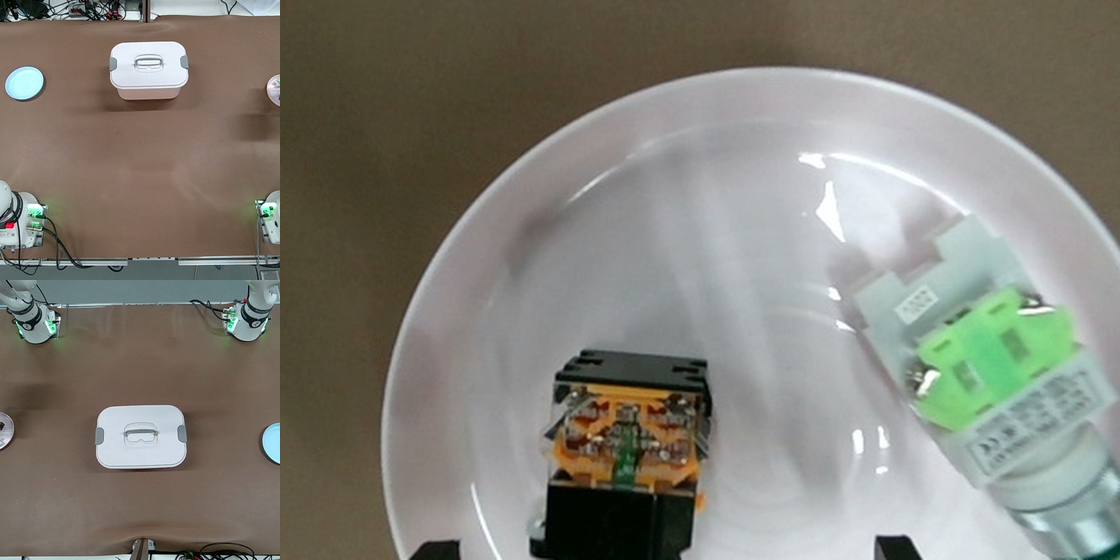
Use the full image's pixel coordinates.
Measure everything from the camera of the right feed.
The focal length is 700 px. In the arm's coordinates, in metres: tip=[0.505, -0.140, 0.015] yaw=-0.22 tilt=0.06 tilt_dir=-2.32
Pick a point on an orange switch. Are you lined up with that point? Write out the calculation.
Orange switch: at (620, 492)
Going straight down, the gripper lands at: (668, 550)
Error right in the image ≈ -0.009 m
Error up in the image ≈ 0.019 m
Image right, in the arm's axes = (cos(yaw), sin(yaw)) = (cos(-0.22), sin(-0.22)) = (0.976, -0.218)
Image up, in the arm's axes = (-sin(yaw), cos(yaw)) = (0.218, 0.976)
Move = error right · image right + error up · image up = -0.009 · (0.976, -0.218) + 0.019 · (0.218, 0.976) = (-0.005, 0.021) m
Target = tip + move = (0.505, -0.140) + (-0.005, 0.021) = (0.500, -0.119) m
Distance to move = √((-0.005)² + 0.021²) = 0.022 m
Lined up (within 0.02 m)? 0.022 ≥ 0.02, so no
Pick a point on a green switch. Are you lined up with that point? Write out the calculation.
Green switch: at (1000, 384)
Going straight down, the gripper lands at: (668, 550)
Error right in the image ≈ 0.070 m
Error up in the image ≈ 0.042 m
Image right, in the arm's axes = (cos(yaw), sin(yaw)) = (cos(-0.22), sin(-0.22)) = (0.976, -0.218)
Image up, in the arm's axes = (-sin(yaw), cos(yaw)) = (0.218, 0.976)
Move = error right · image right + error up · image up = 0.070 · (0.976, -0.218) + 0.042 · (0.218, 0.976) = (0.077, 0.026) m
Target = tip + move = (0.505, -0.140) + (0.077, 0.026) = (0.582, -0.114) m
Distance to move = √(0.077² + 0.026²) = 0.081 m
Lined up (within 0.02 m)? 0.081 ≥ 0.02, so no
